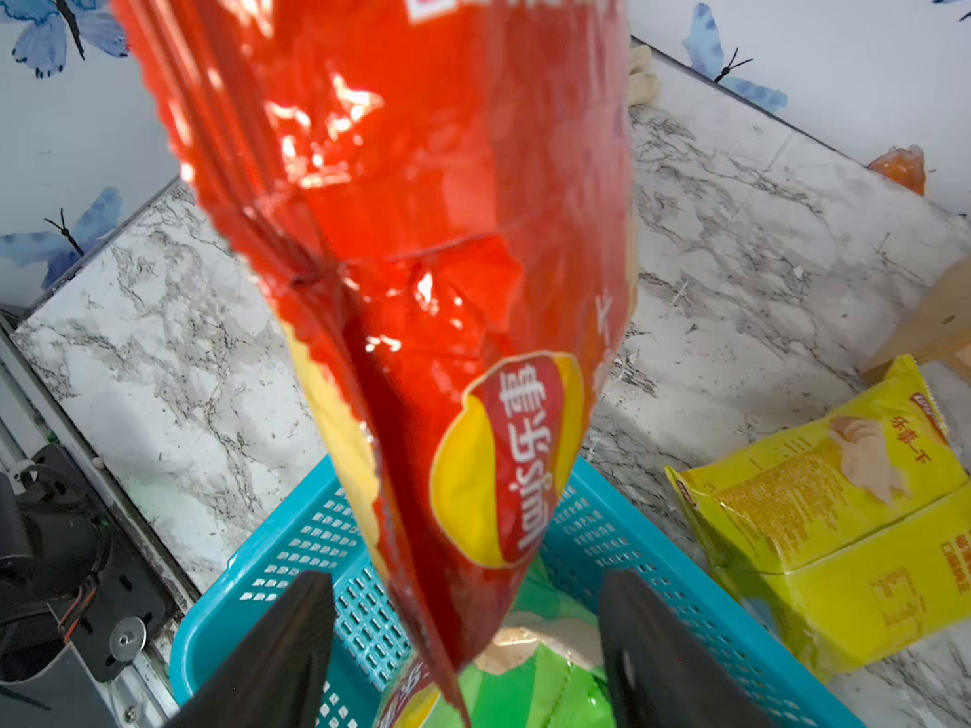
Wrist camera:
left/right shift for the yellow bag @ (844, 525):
right 25.6 cm
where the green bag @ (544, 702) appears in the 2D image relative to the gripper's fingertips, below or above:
below
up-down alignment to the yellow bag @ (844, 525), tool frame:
down 13.9 cm
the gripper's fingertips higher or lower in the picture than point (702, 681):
higher
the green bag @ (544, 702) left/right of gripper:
right
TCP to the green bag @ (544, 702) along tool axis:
3.4 cm
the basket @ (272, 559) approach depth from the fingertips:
13.6 cm
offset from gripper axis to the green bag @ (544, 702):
right 3.4 cm, down 10.3 cm
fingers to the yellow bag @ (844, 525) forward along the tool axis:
15.1 cm
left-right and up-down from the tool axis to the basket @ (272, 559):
left 12.0 cm, down 15.4 cm
